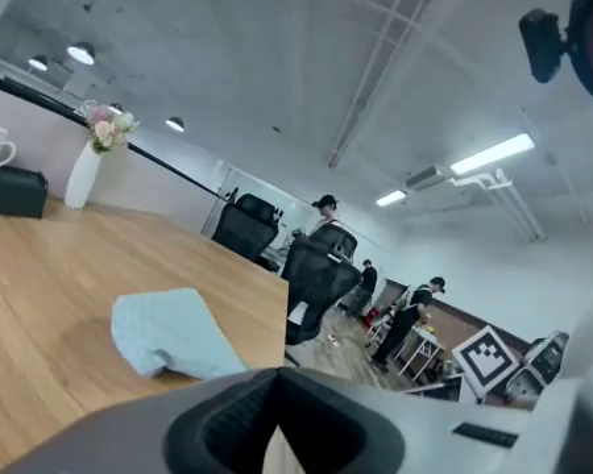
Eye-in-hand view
Depth to the spot at pixel (397, 375), please.
a. 2.4 m
b. 1.1 m
a.

Depth to the spot at pixel (367, 105), please.
a. 2.7 m
b. 5.7 m
c. 3.9 m
a.

Depth to the spot at pixel (356, 368), please.
a. 2.0 m
b. 1.0 m
a.

Depth to the spot at pixel (166, 250), please.
a. 0.5 m
b. 0.3 m
a.

Depth to the spot at pixel (158, 167), please.
a. 7.4 m
b. 3.5 m
c. 0.8 m
d. 1.7 m
c.

